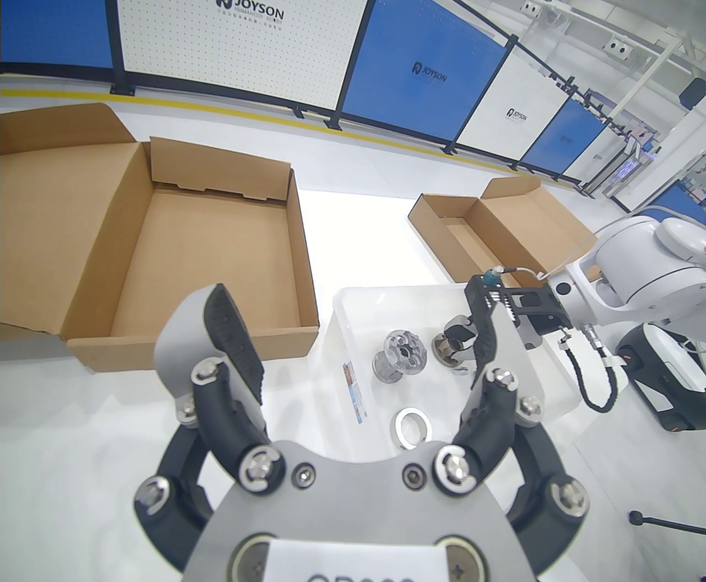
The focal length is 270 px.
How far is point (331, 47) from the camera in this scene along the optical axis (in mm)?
1623

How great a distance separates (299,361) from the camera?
0.329 meters

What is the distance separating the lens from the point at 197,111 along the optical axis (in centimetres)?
161.5

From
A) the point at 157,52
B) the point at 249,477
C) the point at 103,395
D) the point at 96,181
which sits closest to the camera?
the point at 249,477

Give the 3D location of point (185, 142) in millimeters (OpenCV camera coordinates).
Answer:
(-243, -224, 379)

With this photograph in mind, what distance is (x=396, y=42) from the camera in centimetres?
169.2

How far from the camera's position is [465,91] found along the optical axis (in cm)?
212.4

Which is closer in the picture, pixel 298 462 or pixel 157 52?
pixel 298 462

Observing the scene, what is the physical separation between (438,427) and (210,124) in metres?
1.978

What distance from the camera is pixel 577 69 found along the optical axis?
2.625 m

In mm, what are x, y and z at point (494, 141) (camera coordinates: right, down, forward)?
(1528, -1587, 2680)

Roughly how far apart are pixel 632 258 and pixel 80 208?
1.946 ft

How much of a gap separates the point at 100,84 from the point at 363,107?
5.660ft

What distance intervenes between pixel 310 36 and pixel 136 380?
210.3 cm

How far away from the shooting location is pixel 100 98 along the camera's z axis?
1.366 metres

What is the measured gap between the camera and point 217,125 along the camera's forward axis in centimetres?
159.7

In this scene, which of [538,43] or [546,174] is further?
[546,174]

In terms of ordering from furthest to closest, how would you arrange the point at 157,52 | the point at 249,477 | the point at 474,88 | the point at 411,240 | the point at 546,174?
1. the point at 546,174
2. the point at 474,88
3. the point at 157,52
4. the point at 411,240
5. the point at 249,477

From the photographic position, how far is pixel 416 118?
2221mm

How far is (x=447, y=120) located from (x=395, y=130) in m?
0.489

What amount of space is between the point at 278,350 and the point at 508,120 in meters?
3.295

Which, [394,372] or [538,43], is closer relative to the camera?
[394,372]

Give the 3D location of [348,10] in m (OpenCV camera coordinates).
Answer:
(-0.002, -1.693, 1.468)
